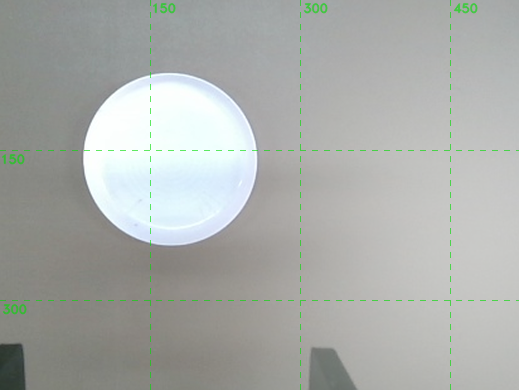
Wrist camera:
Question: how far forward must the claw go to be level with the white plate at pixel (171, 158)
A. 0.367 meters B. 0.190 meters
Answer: A. 0.367 meters

